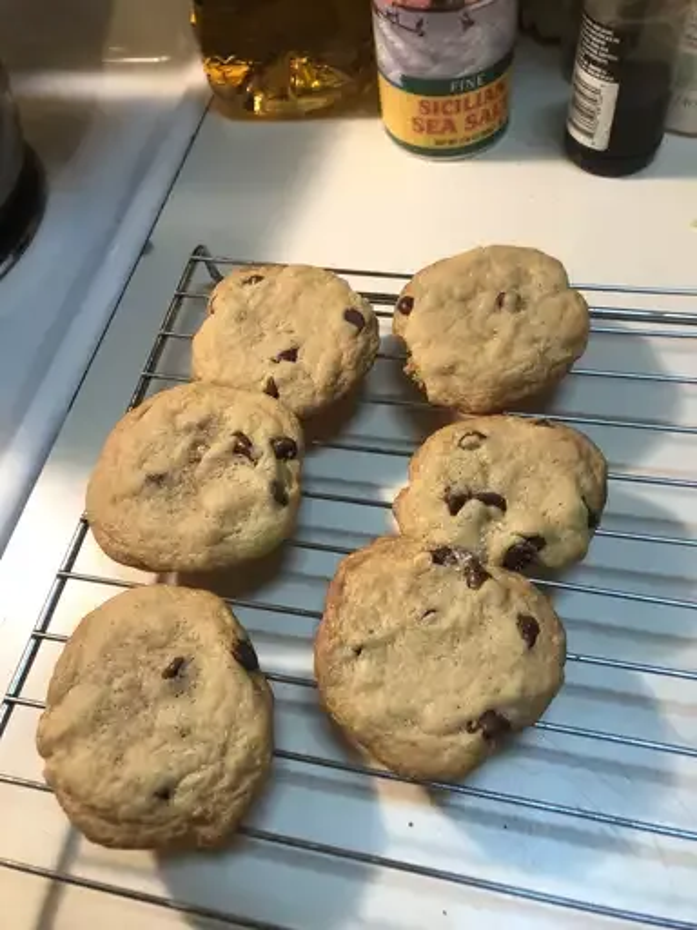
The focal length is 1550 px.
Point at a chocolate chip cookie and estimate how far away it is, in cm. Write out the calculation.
Pixel: (157, 722)
Edges: (144, 847), (171, 587)
Size in pixels = √((171 − 144)² + (847 − 587)²) = 261 px
Actual size ≈ 8.3 cm
Depth = focal length × actual size / size in pixels = 1550 × 8.3 / 261 = 49.3 cm
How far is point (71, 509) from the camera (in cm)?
58.3
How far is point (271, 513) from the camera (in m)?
0.53
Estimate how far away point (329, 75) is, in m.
0.68
